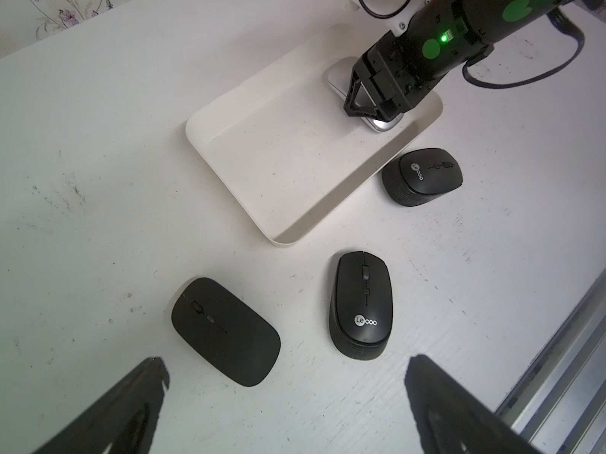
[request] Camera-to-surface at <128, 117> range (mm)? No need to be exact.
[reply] ~325 mm
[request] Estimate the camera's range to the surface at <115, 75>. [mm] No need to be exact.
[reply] ~345 mm
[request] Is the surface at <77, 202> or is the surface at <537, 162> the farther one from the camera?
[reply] the surface at <537, 162>
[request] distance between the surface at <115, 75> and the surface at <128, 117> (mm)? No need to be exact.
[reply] ~76 mm
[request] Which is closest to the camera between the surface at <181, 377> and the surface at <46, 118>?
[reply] the surface at <181, 377>
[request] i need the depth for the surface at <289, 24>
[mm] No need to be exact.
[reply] ~400 mm
